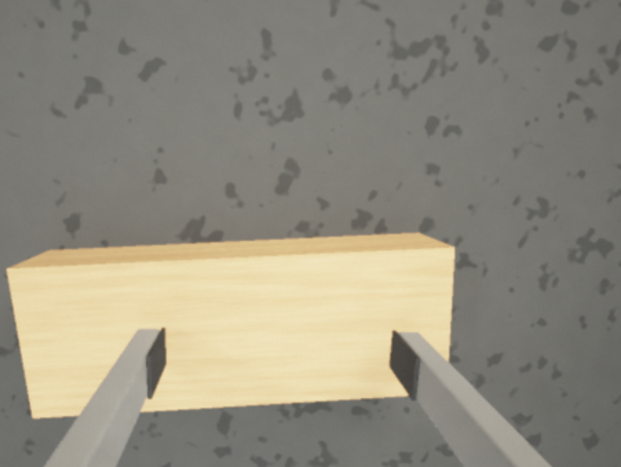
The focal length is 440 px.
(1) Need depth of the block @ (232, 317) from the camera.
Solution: 13.9 cm
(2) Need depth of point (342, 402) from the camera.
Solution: 18.3 cm
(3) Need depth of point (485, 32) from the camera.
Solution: 16.8 cm
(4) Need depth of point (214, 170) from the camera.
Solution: 16.0 cm
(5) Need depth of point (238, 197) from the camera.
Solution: 16.3 cm
